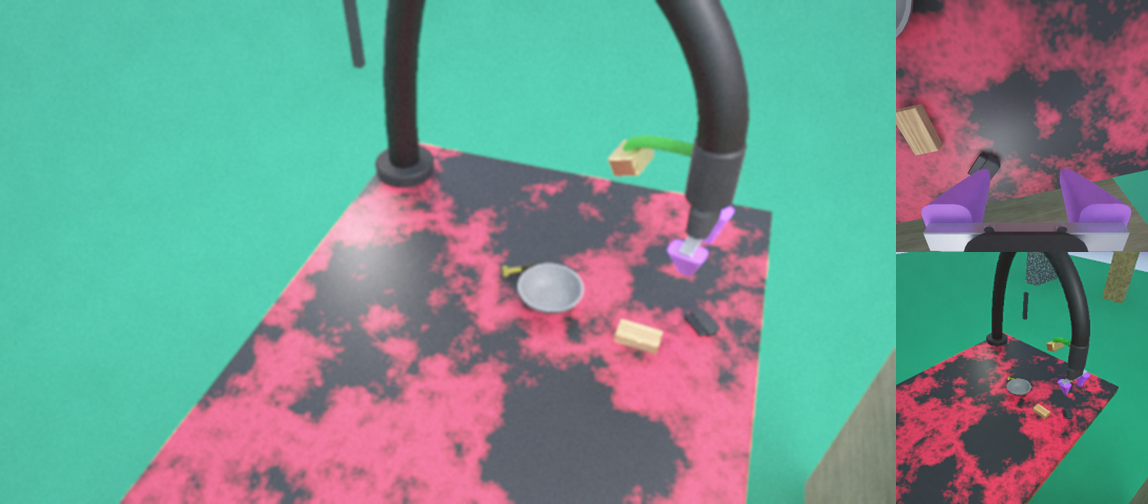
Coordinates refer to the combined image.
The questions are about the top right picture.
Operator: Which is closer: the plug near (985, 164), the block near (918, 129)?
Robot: block
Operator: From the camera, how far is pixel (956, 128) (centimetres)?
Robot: 16.7
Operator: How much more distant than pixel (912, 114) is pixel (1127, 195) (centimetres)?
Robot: 98.8
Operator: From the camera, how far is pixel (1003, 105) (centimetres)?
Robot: 15.7
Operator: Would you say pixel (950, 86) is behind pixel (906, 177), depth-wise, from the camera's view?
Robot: Nope.
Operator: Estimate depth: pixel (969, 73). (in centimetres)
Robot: 14.3
